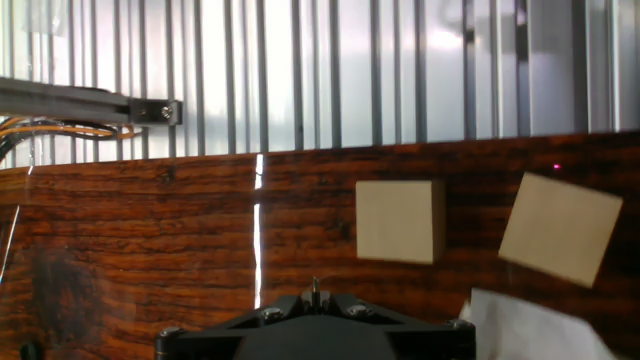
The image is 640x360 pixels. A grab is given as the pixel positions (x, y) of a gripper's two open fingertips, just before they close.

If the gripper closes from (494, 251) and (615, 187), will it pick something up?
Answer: Yes

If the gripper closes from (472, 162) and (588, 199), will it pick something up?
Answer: No

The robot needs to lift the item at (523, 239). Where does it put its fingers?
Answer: [[496, 206], [619, 244]]

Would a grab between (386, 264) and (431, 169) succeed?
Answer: Yes

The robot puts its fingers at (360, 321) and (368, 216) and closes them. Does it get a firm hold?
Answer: No

